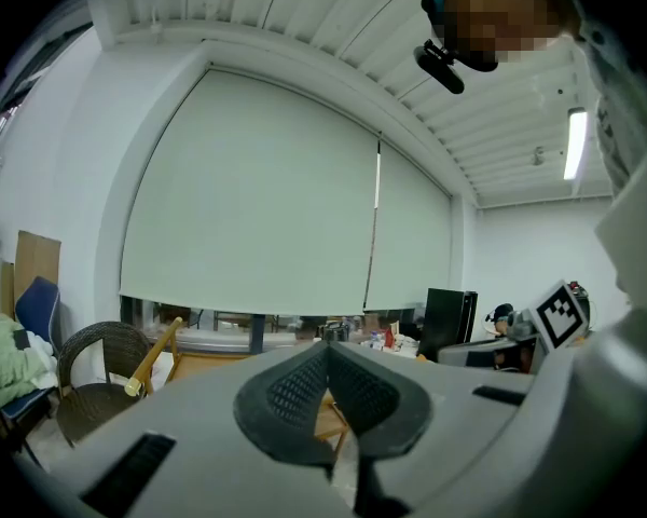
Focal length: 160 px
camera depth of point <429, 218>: 1.96 m
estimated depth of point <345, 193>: 1.28 m
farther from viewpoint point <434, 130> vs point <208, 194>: point <434, 130>
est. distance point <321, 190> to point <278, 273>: 0.69 m
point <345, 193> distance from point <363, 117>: 0.97 m
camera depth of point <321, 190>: 1.18 m
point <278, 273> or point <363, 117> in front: point <278, 273>
